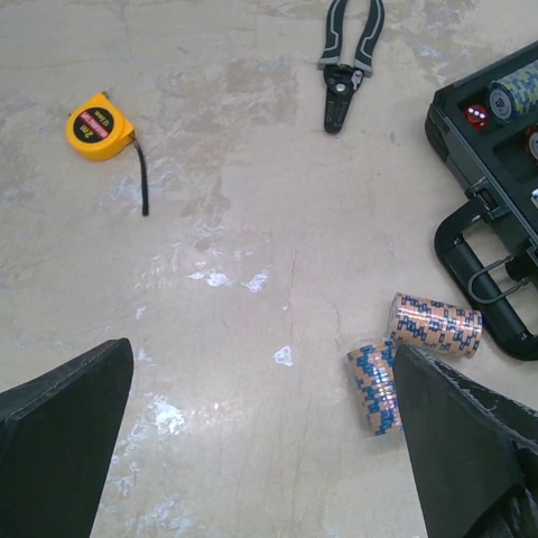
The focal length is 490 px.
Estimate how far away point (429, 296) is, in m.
0.425
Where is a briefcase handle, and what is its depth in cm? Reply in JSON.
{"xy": [529, 346], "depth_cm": 38.8}
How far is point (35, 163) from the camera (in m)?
0.478
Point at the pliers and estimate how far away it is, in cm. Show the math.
Pixel: (344, 75)
Opposite edges: (320, 60), (371, 69)
Size in the image = √((371 − 320)² + (69 − 60)²) = 52 px
True size ≈ 5.3 cm
Distance = focal length × true size / size in the image = 490 × 5.3 / 52 = 49.9 cm
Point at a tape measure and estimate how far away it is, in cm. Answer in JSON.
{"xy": [100, 131], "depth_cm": 46.2}
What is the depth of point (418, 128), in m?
0.472
